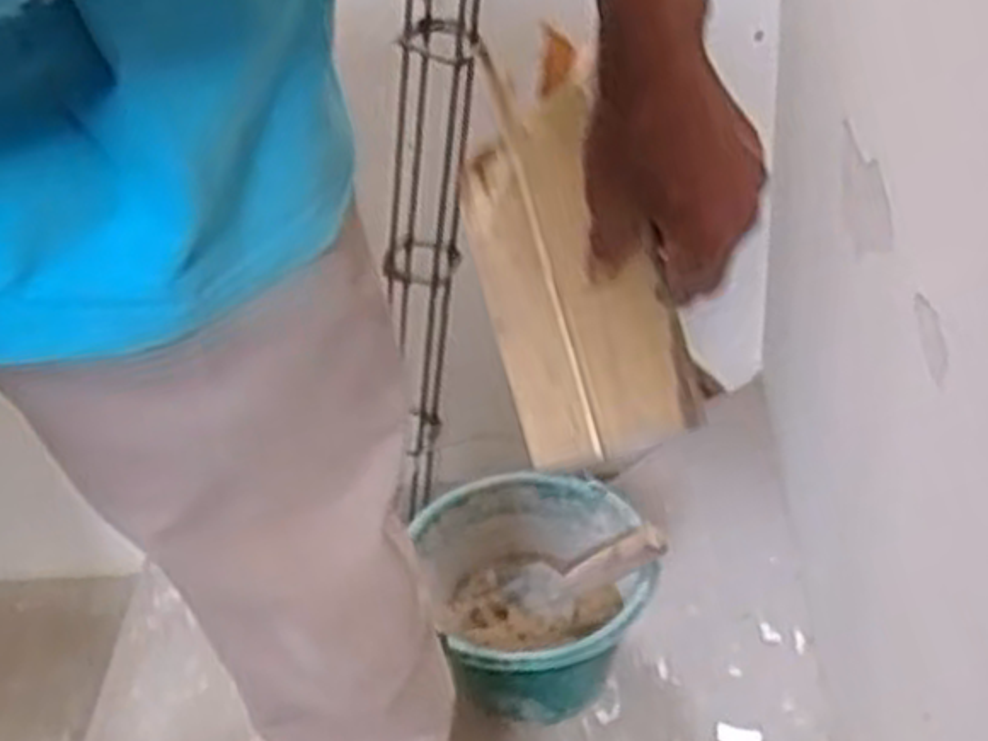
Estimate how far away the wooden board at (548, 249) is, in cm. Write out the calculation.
Edge pixels: (526, 98), (630, 464)
Real size ≈ 19.9 cm
Size in pixels = sqrt((630 - 526)^2 + (464 - 98)^2) = 380 px
Focal length ≈ 1300 px
Depth = focal length * real size / size in pixels = 1300 * 19.9 / 380 = 68.1 cm
